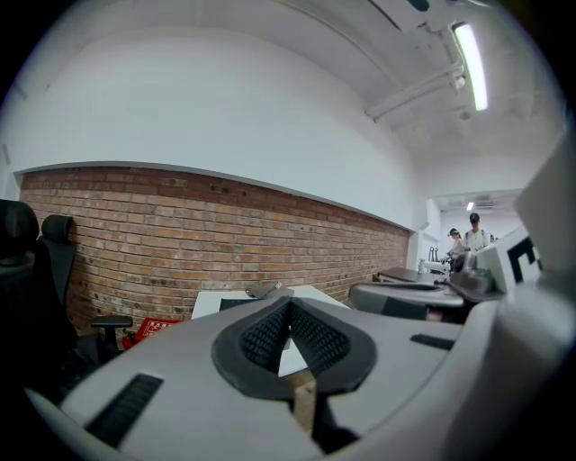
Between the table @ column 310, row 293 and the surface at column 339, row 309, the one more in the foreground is the surface at column 339, row 309.
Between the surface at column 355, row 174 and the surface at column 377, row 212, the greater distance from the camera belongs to the surface at column 377, row 212.
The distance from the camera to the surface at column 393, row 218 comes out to 151.3 centimetres.
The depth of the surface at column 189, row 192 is 68.8 centimetres.
